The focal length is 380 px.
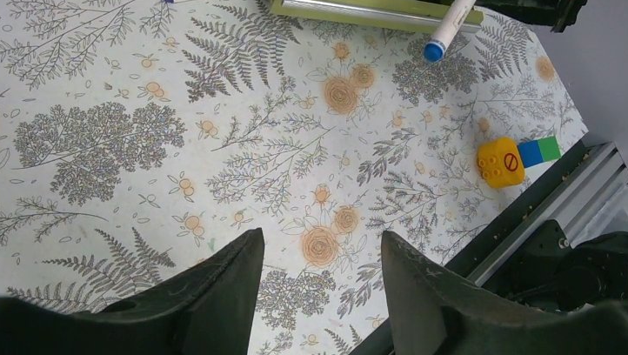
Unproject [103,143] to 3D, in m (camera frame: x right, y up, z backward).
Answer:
(-0.185, 0.030, -0.334)

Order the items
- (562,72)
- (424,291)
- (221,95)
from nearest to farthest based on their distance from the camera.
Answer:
(424,291), (221,95), (562,72)

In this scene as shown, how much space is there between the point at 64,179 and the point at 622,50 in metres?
0.720

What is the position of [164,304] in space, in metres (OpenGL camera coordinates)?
(-0.030, -0.026, -0.075)

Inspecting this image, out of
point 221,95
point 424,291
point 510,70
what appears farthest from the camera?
point 510,70

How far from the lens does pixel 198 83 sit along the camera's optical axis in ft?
1.232

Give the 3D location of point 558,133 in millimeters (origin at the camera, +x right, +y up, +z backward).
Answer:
(374, 67, -557)

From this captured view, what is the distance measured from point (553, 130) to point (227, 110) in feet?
1.582

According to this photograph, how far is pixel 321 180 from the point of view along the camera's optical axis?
15.82 inches

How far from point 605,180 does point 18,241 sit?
754mm

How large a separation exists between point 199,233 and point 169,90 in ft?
0.456

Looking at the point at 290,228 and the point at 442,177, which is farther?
the point at 442,177

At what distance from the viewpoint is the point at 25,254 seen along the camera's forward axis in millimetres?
299

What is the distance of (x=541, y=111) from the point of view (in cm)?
55.2

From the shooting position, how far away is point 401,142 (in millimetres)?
449

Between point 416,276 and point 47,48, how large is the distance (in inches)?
14.86

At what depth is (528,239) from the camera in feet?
1.603

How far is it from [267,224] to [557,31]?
308mm

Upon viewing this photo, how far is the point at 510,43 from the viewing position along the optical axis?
1.819 feet

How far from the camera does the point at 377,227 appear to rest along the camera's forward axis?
41.5 centimetres

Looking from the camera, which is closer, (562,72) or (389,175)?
(389,175)

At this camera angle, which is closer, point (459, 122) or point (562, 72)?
point (459, 122)

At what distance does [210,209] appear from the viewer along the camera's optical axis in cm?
35.6
